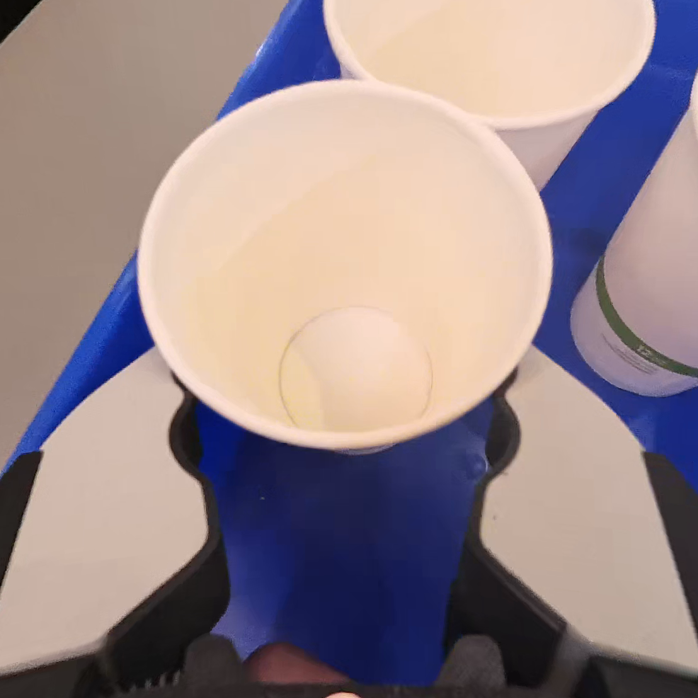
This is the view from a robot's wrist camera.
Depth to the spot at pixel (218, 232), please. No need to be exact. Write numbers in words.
thirteen centimetres
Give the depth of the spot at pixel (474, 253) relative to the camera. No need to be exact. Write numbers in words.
thirteen centimetres
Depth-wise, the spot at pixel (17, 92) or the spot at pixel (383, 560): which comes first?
the spot at pixel (383, 560)
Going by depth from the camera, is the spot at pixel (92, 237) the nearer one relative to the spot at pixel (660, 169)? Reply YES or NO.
NO
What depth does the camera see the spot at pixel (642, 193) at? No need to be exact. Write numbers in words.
sixteen centimetres
